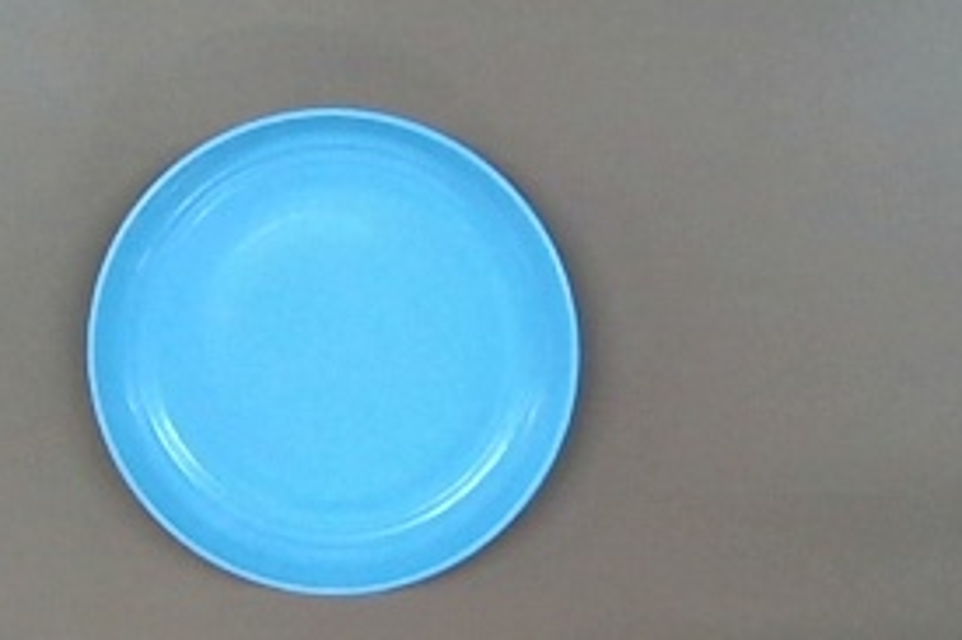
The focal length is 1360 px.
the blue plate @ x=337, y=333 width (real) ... 20.1 cm
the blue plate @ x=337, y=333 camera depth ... 56.7 cm
